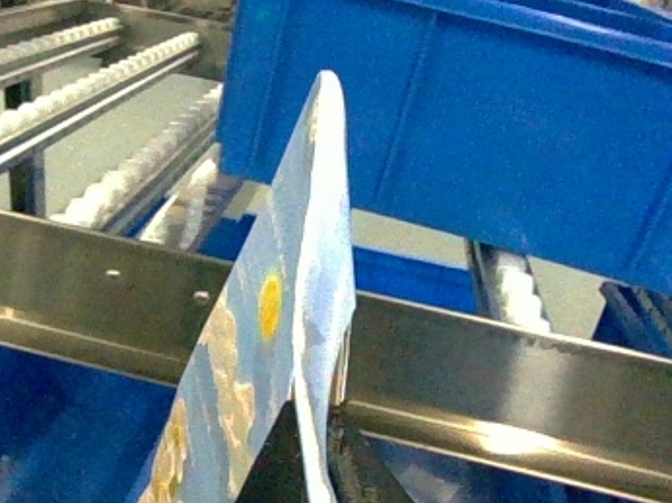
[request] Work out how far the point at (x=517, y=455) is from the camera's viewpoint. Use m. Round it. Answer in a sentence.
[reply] The camera is separated from the point at (x=517, y=455) by 0.52 m.
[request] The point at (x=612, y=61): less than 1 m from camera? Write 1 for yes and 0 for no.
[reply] 1
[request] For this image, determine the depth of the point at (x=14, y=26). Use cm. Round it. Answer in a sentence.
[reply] The point at (x=14, y=26) lies at roughly 110 cm from the camera.
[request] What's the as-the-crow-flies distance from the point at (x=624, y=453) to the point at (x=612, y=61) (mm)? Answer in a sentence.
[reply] Taking depth into account, the point at (x=624, y=453) and the point at (x=612, y=61) are 258 mm apart.
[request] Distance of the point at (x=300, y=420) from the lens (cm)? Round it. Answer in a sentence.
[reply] In camera coordinates, the point at (x=300, y=420) has a depth of 9 cm.
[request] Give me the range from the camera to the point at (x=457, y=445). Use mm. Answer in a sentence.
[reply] The point at (x=457, y=445) appears at a camera distance of 518 mm.
